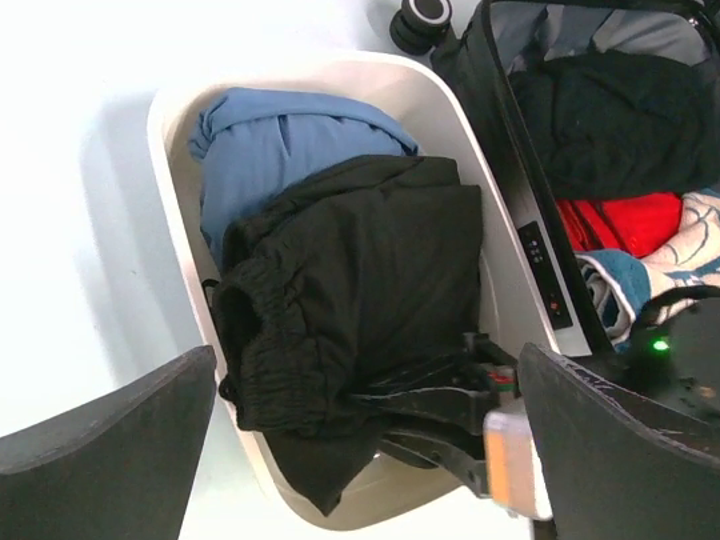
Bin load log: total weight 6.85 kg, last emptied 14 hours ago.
Q1. Find the distance between point 680,56 and the camera. (Unit: m)
A1. 0.657

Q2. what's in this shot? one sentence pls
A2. A white bin holding blue and black clothes sits next to an open black case with more fabric items, with dark gripper parts reaching in.

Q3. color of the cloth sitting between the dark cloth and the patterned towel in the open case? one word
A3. Red

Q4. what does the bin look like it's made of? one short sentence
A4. It looks like it's made of plastic.

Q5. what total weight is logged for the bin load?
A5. 6.85 kg

